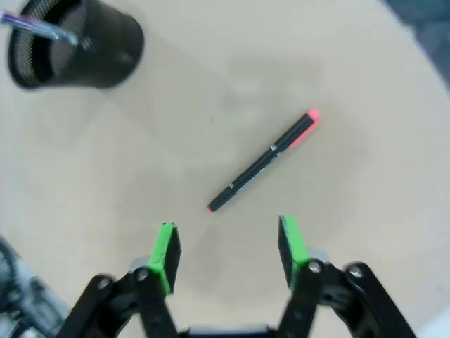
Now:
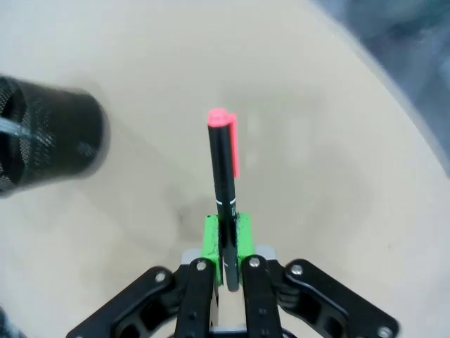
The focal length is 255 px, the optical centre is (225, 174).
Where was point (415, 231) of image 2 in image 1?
[428, 151]
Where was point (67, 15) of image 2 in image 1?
out of view
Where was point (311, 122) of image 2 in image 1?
[334, 37]
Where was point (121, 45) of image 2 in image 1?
out of view
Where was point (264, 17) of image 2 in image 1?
out of view
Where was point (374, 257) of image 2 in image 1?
[392, 171]
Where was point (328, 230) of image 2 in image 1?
[350, 138]
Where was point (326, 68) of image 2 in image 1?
out of view
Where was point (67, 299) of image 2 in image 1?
[87, 224]
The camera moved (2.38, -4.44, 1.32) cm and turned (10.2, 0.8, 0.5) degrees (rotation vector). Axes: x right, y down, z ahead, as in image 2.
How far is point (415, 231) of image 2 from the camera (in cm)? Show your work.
Match in image 1: (428, 151)
Lens distortion: too large to triangulate
Estimated depth ≈ 19.8 cm
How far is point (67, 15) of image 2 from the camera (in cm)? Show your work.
Match in image 1: out of view, so can't triangulate
Estimated depth ≈ 19.4 cm
